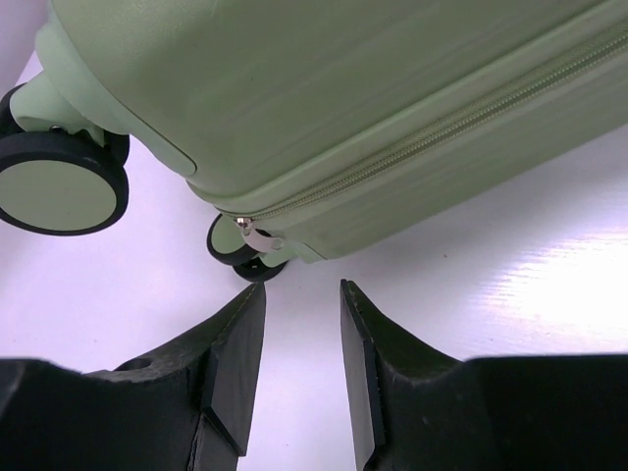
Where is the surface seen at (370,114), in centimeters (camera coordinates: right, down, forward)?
(2.3, -5.2, 16.3)

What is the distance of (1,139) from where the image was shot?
154 millimetres

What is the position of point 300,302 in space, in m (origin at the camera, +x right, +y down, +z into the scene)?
(-0.012, 0.052, 0.313)

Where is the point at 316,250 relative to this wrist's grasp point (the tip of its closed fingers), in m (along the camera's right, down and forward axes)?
(0.006, -0.011, 0.117)

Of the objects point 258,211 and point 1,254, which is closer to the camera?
point 258,211

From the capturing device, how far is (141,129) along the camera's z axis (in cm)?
13.9

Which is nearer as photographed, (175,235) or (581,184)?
(581,184)

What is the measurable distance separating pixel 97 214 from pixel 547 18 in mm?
209

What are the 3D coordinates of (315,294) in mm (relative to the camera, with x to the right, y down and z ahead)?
(0, 45, 310)

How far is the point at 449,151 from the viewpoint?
0.198 meters

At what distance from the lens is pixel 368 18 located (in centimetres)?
12.4

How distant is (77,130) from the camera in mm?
163

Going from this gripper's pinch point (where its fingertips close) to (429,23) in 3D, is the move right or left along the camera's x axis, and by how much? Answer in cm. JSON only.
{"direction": "right", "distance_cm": 4.4}

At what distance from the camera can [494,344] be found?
25.0cm

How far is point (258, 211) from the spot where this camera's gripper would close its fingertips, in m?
0.068

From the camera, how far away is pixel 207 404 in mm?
70

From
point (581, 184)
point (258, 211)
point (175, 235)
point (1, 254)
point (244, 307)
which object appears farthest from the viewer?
point (1, 254)

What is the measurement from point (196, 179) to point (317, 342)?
17.1cm

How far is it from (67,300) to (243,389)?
410 mm

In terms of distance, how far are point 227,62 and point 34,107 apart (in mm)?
87

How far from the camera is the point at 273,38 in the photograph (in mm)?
122

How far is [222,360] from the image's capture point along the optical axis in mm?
80

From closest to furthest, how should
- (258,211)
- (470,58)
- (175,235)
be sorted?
(470,58), (258,211), (175,235)

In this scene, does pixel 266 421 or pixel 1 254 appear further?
pixel 1 254

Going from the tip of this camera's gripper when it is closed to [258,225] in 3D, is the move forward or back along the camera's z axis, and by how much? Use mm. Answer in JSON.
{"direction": "forward", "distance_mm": 66}

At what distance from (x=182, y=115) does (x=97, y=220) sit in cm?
8.6

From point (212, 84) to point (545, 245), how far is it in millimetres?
235
